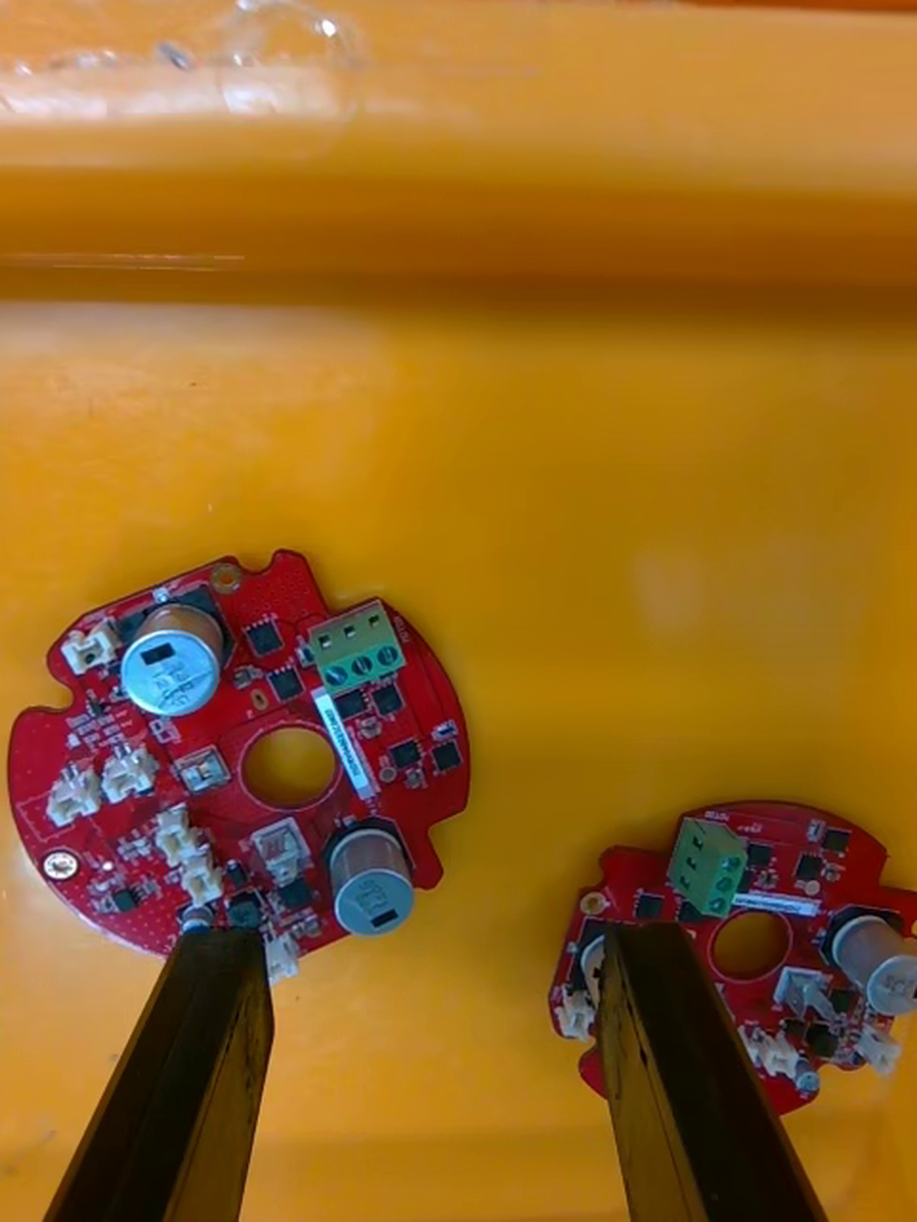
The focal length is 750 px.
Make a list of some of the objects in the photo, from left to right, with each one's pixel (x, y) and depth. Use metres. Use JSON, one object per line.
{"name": "red circuit board", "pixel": [404, 770], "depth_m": 0.161}
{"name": "red circuit board", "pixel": [814, 869], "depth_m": 0.176}

